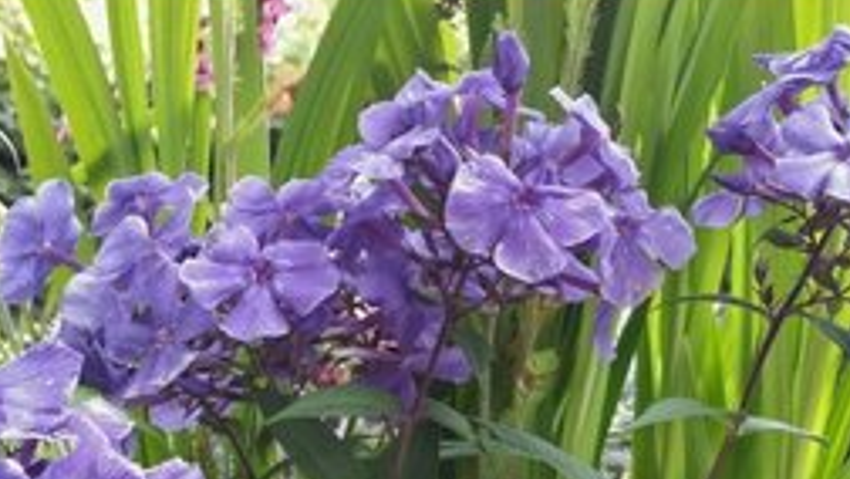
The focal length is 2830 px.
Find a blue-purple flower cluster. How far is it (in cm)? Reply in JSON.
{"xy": [349, 251], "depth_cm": 62.5}
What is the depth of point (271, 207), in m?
0.63
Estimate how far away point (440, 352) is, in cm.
62.7
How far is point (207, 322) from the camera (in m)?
0.62
